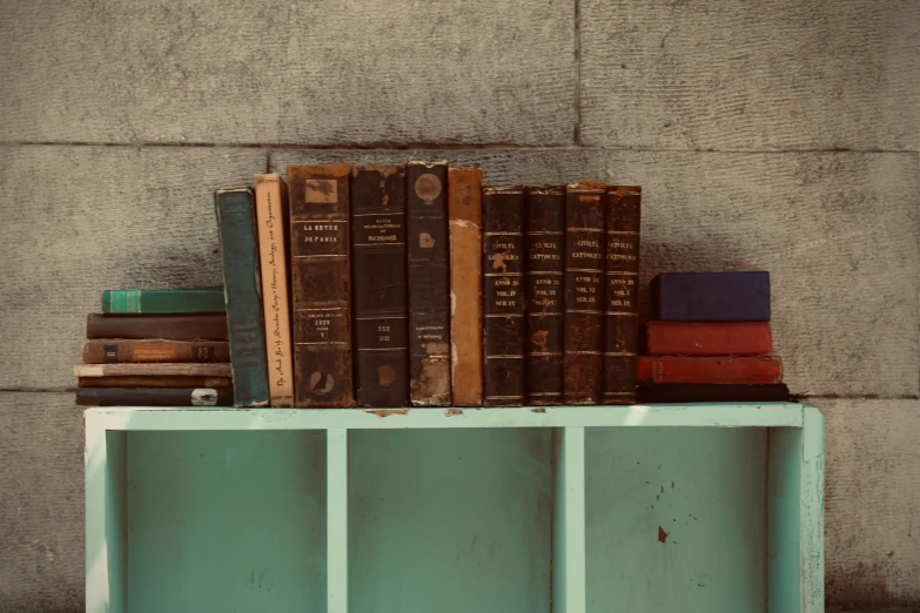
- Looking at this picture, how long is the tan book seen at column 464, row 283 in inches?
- About 9.1 inches.
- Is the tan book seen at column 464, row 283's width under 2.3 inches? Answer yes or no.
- Yes.
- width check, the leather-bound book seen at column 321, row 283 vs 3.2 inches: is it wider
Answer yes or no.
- No.
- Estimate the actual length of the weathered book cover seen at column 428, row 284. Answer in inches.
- About 9.2 inches.
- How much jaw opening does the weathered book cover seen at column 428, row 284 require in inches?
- About 1.5 inches.
